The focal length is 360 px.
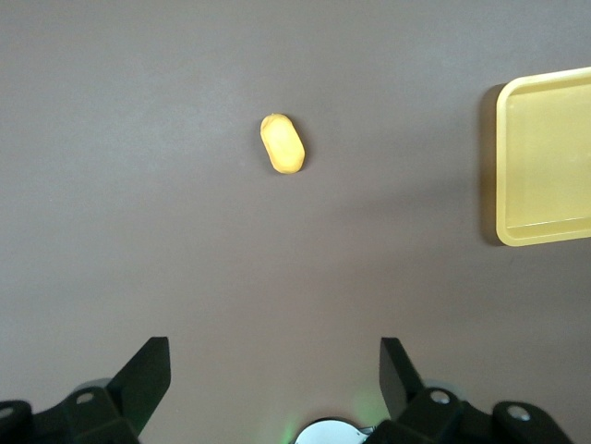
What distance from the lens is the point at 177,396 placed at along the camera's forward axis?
69.7 centimetres

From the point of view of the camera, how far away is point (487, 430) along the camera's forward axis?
98 mm

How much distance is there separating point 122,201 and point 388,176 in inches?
17.45

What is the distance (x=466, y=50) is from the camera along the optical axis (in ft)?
1.738

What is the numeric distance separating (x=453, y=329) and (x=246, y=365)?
1.281 feet

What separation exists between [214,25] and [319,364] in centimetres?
59.9

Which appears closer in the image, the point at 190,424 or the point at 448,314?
the point at 448,314

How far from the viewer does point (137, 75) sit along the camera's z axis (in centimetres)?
54.6

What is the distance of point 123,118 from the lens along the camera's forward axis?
0.563 meters

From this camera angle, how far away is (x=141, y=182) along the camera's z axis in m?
0.589

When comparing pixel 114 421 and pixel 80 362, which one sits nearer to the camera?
pixel 114 421

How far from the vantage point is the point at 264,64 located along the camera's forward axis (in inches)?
21.31

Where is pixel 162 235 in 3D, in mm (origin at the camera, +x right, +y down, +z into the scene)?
(-232, 16, 612)

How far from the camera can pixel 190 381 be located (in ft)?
2.255

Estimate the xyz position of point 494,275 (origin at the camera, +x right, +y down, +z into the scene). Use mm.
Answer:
(342, 86, 620)

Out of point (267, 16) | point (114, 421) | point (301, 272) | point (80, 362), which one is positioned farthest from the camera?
point (80, 362)

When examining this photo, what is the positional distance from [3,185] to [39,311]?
234 mm
